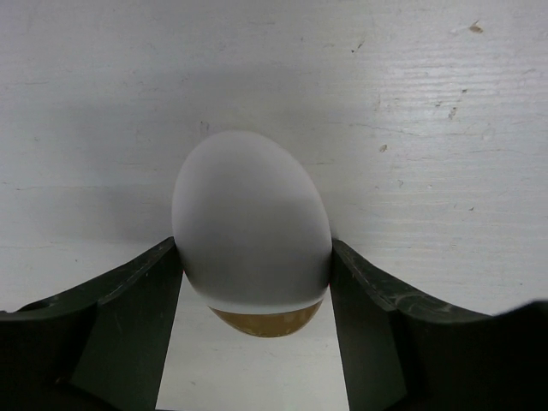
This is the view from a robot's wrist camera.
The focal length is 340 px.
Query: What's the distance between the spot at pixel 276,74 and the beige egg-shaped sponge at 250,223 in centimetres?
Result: The distance is about 5.4 centimetres.
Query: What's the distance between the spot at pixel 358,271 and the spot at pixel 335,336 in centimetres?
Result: The distance is about 10.2 centimetres.
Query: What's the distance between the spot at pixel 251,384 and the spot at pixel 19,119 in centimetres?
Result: The distance is about 20.6 centimetres.
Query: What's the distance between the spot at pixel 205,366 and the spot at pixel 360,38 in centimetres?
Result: The distance is about 21.0 centimetres.
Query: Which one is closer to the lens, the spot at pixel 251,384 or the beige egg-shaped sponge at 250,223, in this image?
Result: It looks like the beige egg-shaped sponge at 250,223 is nearer.
